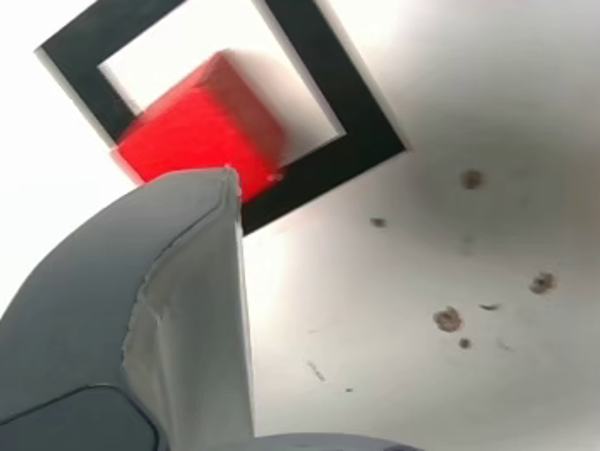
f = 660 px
The distance from the camera to the point at (215, 7) comes out to 227 millimeters.
Comparing the point at (575, 22) with the point at (475, 245), the nearer to the camera is the point at (575, 22).
The range from the camera to the point at (577, 112) is 237 millimeters.
Of the point at (81, 423) and the point at (337, 117), the one in front from the camera's view is the point at (81, 423).
